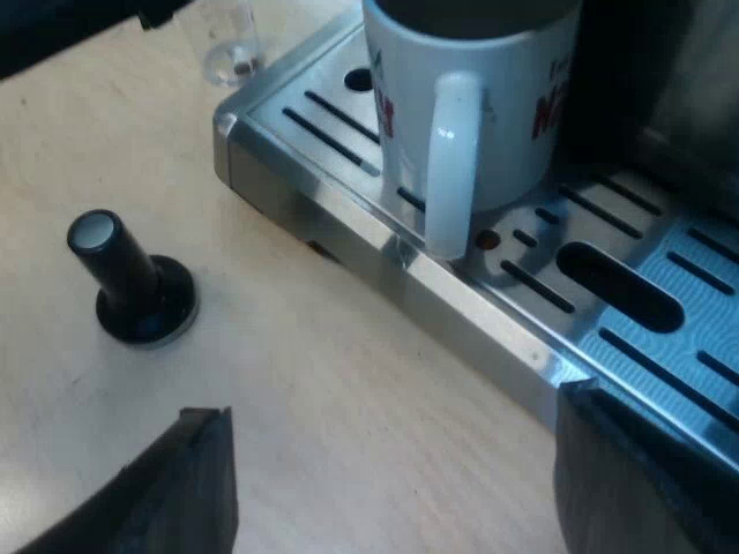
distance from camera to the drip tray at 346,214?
That's 0.332 m.
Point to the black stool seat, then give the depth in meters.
This image doesn't seem to have a black stool seat in it.
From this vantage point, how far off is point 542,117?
Roughly 0.281 m from the viewpoint.
